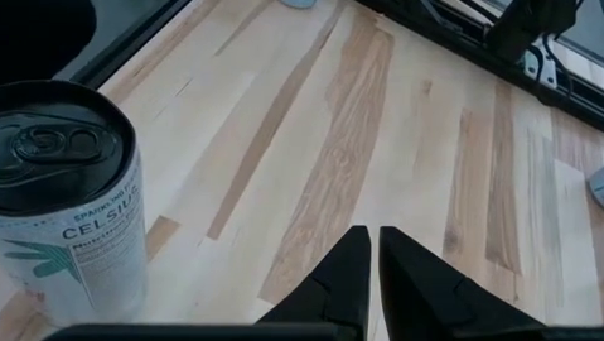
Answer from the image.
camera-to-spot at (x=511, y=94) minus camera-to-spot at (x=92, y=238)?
37.0 centimetres.
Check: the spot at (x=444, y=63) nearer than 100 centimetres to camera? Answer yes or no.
Yes.
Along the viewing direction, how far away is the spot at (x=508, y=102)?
50.4 centimetres.
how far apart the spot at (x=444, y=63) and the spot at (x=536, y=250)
25.4 centimetres.
